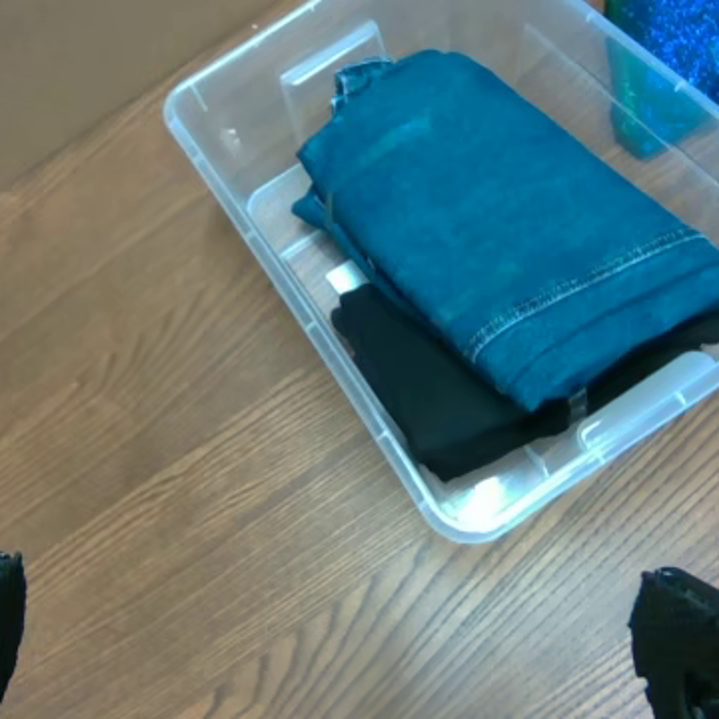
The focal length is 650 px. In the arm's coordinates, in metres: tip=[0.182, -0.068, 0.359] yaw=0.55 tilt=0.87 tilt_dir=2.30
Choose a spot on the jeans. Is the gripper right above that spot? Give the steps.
Jeans: pixel (552, 270)
Spot straight below the gripper: (447, 625)
Gap right in the image ≈ 0.080 m
Gap up in the image ≈ 0.201 m
Image right, in the arm's axes = (cos(yaw), sin(yaw)) = (cos(0.55), sin(0.55)) = (0.853, 0.523)
Image up, in the arm's axes = (-sin(yaw), cos(yaw)) = (-0.523, 0.853)
Move = gap right · image right + gap up · image up = 0.080 · (0.853, 0.523) + 0.201 · (-0.523, 0.853) = (-0.037, 0.213) m
New position = tip + move = (0.182, -0.068) + (-0.037, 0.213) = (0.145, 0.145) m
Length of the move = √((-0.037)² + 0.213²) = 0.216 m
Lined up (within 0.02 m)? 0.216 ≥ 0.02, so no
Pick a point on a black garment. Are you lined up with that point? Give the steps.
Black garment: pixel (462, 422)
Spot straight below the gripper: (447, 625)
Gap right in the image ≈ 0.019 m
Gap up in the image ≈ 0.117 m
Image right, in the arm's axes = (cos(yaw), sin(yaw)) = (cos(0.55), sin(0.55)) = (0.853, 0.523)
Image up, in the arm's axes = (-sin(yaw), cos(yaw)) = (-0.523, 0.853)
Move = gap right · image right + gap up · image up = 0.019 · (0.853, 0.523) + 0.117 · (-0.523, 0.853) = (-0.045, 0.110) m
New position = tip + move = (0.182, -0.068) + (-0.045, 0.110) = (0.137, 0.042) m
Length of the move = √((-0.045)² + 0.110²) = 0.119 m
Lined up (within 0.02 m)? 0.119 ≥ 0.02, so no
